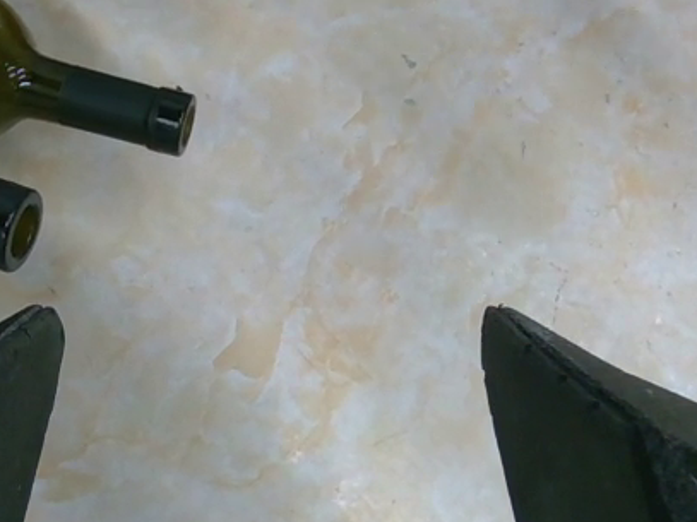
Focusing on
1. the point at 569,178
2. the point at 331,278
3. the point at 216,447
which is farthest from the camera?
the point at 569,178

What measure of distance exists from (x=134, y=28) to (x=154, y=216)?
0.380ft

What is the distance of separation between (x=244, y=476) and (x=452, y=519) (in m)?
0.106

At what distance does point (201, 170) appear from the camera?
0.404 meters

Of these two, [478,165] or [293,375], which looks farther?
[478,165]

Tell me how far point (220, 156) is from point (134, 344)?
11.3 centimetres

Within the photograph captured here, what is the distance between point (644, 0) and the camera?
1.513 feet

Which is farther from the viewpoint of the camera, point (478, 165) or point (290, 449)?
point (478, 165)

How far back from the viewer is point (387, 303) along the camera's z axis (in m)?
0.401

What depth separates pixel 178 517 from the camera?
14.32 inches

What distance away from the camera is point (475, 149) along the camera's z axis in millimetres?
426

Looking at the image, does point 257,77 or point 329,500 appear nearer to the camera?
point 329,500

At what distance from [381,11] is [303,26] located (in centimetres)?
4.7

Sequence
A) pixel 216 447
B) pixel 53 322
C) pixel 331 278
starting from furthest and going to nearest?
pixel 331 278 > pixel 216 447 > pixel 53 322

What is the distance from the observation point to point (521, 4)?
45.1cm

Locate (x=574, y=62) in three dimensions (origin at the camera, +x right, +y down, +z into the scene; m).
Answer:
(0.131, -0.117, 0.446)

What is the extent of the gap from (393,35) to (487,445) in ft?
0.774

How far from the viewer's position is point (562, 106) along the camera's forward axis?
1.440ft

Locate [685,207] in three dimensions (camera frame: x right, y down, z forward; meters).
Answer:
(0.187, -0.030, 0.434)

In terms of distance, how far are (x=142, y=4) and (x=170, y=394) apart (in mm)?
227

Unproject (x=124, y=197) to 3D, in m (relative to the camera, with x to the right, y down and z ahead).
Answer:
(-0.124, -0.035, 0.395)

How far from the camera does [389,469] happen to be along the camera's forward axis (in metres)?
0.382

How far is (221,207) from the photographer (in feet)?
1.315
